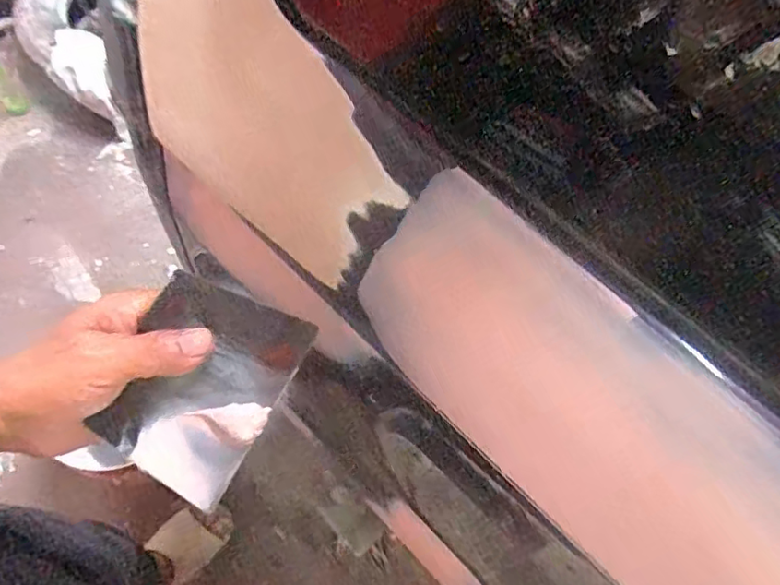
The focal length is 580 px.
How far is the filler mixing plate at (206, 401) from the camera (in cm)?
33.4
